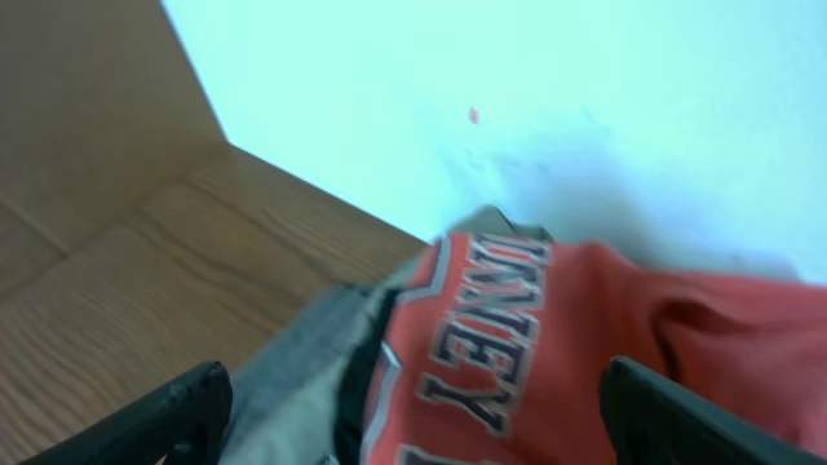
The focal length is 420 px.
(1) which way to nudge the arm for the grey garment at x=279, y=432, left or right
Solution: Left.
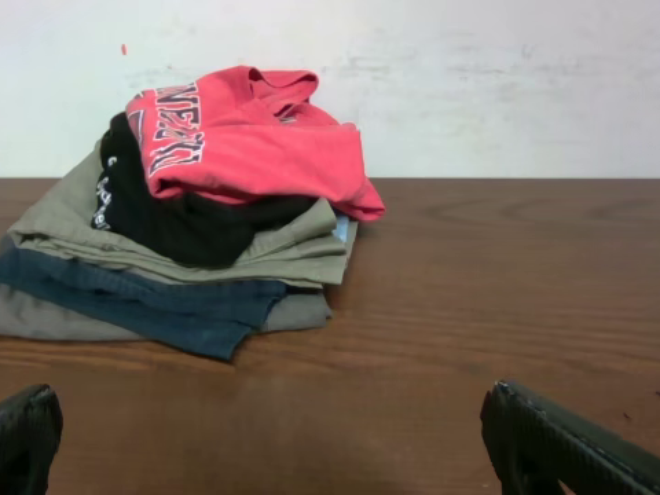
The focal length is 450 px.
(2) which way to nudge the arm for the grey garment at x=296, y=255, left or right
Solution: Right.
